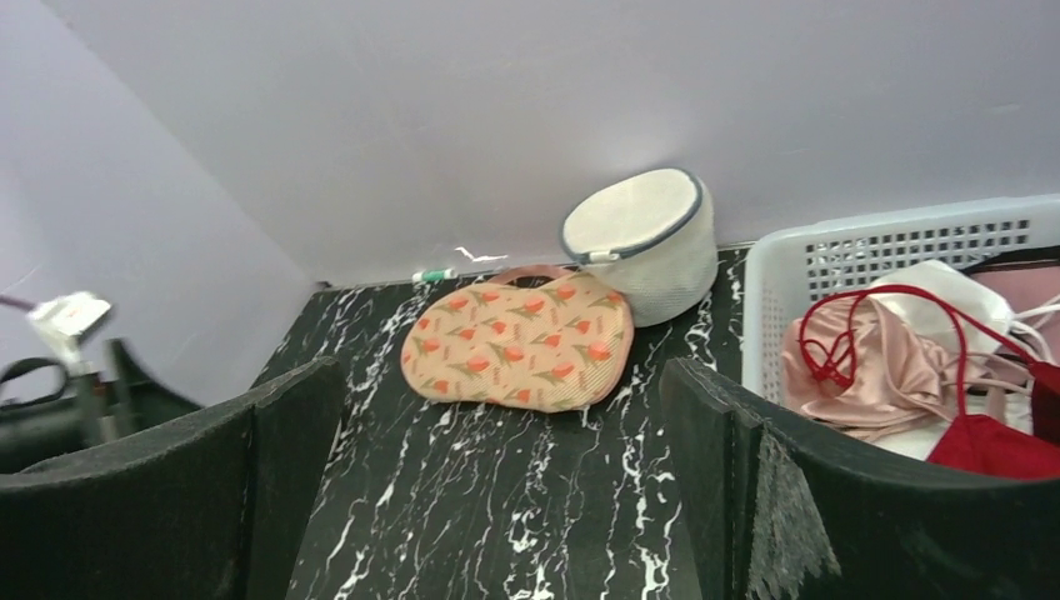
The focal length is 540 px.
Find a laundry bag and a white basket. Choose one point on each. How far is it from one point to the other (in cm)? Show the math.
Laundry bag: at (638, 228), depth ~ 56.8 cm
White basket: at (823, 259), depth ~ 50.7 cm
Difference in the image plane ~ 16.7 cm
Depth difference = 56.8 - 50.7 = 6.1 cm
Total distance = sqrt(difference in the image plane**2 + depth difference**2) = sqrt(16.7**2 + 6.1**2) = 17.8 cm
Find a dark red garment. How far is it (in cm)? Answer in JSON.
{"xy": [984, 449], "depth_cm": 34.0}
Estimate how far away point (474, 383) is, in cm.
64.4
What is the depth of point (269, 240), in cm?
97.8
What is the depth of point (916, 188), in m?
0.572
